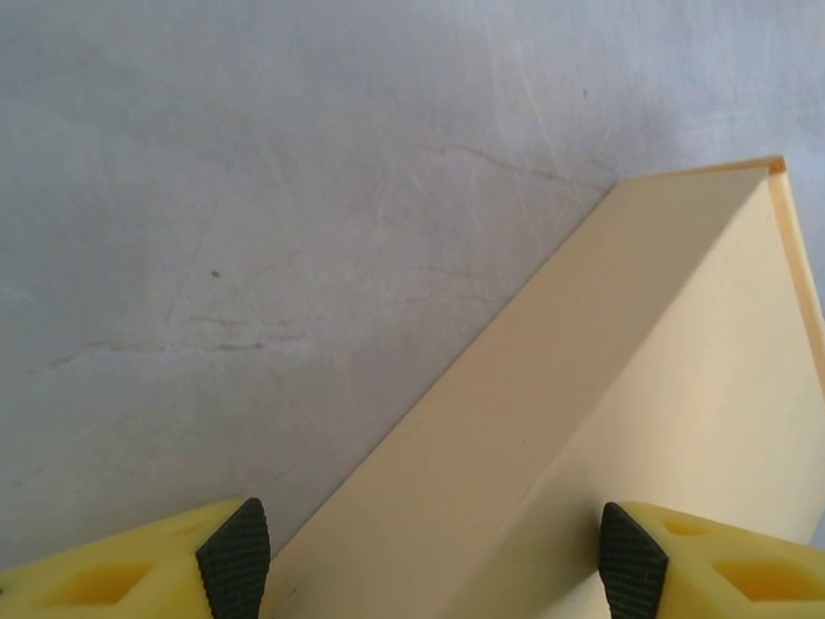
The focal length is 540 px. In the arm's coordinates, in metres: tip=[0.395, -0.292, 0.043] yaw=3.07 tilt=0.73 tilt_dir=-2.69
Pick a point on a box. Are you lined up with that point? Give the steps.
Box: pixel (639, 395)
Where the gripper would land, going straight down: (431, 530)
Offset right in the image ≈ 0.037 m
Offset up in the image ≈ 0.022 m
Image right, in the arm's axes = (cos(yaw), sin(yaw)) = (cos(3.07), sin(3.07)) = (-0.997, 0.072)
Image up, in the arm's axes = (-sin(yaw), cos(yaw)) = (-0.072, -0.997)
Move = offset right * image right + offset up * image up = 0.037 * (-0.997, 0.072) + 0.022 * (-0.072, -0.997) = (-0.038, -0.019) m
Goal = tip + move = (0.395, -0.292) + (-0.038, -0.019) = (0.357, -0.311) m
Distance to move = sqrt((-0.038)^2 + (-0.019)^2) = 0.042 m
Lined up (within 0.02 m)? 0.042 >= 0.02, so no
